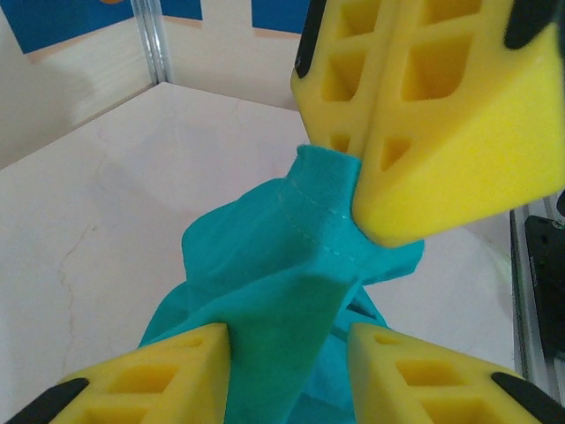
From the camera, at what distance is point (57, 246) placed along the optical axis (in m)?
0.41

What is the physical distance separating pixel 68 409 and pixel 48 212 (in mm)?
480

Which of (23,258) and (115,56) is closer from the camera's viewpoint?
(23,258)

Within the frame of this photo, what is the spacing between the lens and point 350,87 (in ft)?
0.25

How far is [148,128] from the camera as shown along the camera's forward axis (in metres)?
0.61

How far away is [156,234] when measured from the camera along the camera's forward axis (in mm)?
425

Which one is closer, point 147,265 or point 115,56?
point 147,265

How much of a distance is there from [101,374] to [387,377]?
0.178 feet

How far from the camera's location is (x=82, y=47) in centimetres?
61.0

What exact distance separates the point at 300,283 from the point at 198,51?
766 mm

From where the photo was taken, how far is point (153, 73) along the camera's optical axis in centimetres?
77.9

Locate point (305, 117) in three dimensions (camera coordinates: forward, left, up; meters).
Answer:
(0.076, -0.005, 0.021)

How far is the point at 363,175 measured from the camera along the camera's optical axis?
61mm

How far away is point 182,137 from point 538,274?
21.19 inches

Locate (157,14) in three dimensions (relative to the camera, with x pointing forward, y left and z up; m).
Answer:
(0.708, 0.258, 0.405)

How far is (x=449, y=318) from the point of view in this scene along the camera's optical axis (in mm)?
345

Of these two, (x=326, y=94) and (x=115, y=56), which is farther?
(x=115, y=56)
